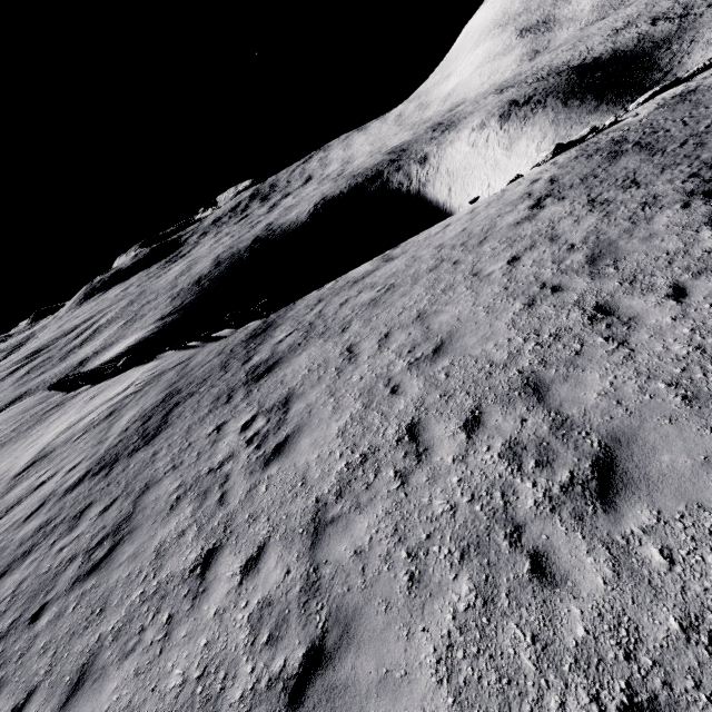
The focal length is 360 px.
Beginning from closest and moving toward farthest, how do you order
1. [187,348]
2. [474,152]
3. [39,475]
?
1. [39,475]
2. [187,348]
3. [474,152]

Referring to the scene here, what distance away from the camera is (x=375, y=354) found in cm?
899

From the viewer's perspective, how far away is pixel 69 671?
18.1 feet

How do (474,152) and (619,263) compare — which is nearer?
(619,263)

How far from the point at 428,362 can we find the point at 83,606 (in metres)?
8.00

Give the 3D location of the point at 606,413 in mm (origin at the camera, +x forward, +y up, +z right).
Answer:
(4840, -779, 3411)

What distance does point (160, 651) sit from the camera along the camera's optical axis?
16.6ft

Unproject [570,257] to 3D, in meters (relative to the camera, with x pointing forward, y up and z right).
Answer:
(8.41, 2.33, 5.06)

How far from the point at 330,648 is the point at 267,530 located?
7.42 feet

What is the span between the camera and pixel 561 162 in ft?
50.2

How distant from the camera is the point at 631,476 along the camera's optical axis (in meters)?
4.08

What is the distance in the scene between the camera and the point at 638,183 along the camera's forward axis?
32.4 feet

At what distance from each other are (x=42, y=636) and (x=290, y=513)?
5.10 meters

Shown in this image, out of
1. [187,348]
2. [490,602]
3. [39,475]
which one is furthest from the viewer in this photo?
[187,348]

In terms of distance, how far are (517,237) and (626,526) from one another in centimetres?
899

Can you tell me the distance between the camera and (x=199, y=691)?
14.4 feet

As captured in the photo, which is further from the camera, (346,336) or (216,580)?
(346,336)

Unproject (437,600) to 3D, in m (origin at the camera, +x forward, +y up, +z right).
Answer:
(3.98, -2.73, 0.91)

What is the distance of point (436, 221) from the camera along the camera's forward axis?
7794 cm

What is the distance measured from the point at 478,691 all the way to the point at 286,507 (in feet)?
12.3

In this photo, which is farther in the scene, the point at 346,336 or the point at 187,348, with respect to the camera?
the point at 187,348

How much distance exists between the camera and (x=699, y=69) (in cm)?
1833

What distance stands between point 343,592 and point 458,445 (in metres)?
2.60
